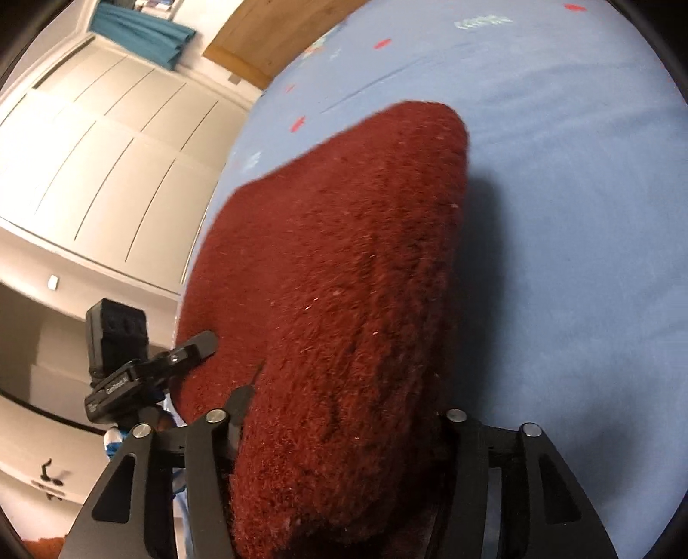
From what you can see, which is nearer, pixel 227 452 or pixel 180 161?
pixel 227 452

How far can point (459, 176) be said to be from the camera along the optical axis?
0.09 meters

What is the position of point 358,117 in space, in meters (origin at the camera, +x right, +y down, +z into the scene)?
(0.023, -0.213, 0.273)

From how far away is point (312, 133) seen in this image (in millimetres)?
351

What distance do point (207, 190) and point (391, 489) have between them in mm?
1538

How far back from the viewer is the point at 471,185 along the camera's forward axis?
0.14m

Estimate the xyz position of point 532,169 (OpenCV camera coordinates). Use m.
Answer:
(0.115, -0.074, 0.116)

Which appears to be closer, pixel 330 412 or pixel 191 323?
pixel 330 412

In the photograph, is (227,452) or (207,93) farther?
(207,93)

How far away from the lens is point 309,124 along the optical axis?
380 mm

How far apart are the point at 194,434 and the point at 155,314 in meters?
1.51

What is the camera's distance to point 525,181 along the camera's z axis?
0.12 meters

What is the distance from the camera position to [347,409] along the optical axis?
2.40 inches

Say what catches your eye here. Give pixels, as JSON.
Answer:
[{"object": "wooden headboard", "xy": [258, 47]}]

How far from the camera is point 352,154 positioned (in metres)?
0.12

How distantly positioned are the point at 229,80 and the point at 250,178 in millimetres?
1570

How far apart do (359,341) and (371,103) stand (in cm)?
31.8

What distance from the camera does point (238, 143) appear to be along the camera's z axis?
0.89 meters
